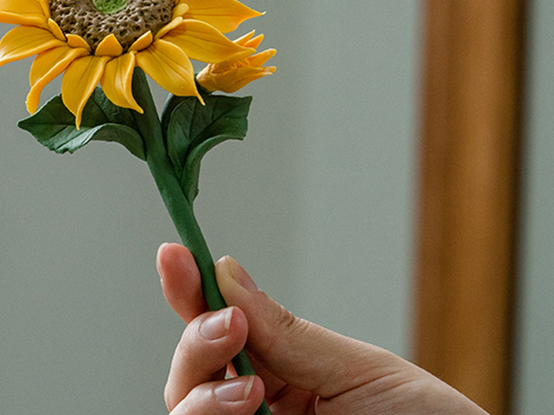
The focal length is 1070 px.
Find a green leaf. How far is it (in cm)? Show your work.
Location: (90, 128)
Endpoints: (18, 123), (136, 128)
Apparent size = sqrt((136 - 18)^2 + (128 - 123)^2) = 118 px
True size: about 3.6 cm
Distance from the camera = focal length * true size / apparent size = 1070 * 3.6 / 118 = 32.6 cm
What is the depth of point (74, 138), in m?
0.32
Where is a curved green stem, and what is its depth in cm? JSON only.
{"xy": [187, 229], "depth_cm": 33.6}
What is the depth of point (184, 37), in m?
0.32
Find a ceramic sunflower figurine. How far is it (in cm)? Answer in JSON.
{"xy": [132, 38], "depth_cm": 31.2}
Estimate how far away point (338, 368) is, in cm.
38.6
